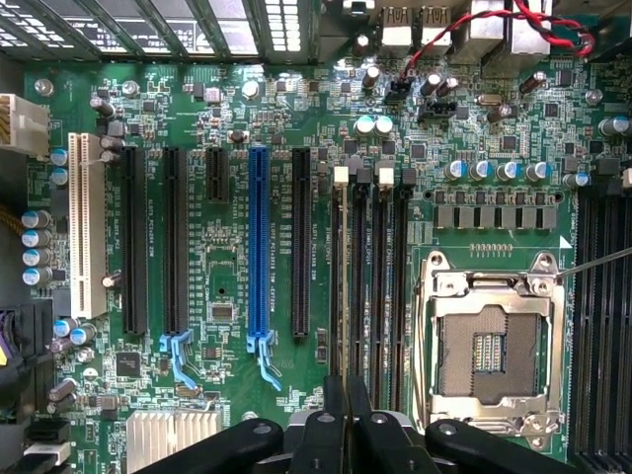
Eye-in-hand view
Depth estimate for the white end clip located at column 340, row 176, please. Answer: Around 17.6 cm.
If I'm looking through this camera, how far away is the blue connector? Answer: Around 18.9 cm.
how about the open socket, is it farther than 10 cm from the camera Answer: Yes.
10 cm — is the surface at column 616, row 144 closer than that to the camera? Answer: No.
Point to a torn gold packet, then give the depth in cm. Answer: I don't see a torn gold packet.
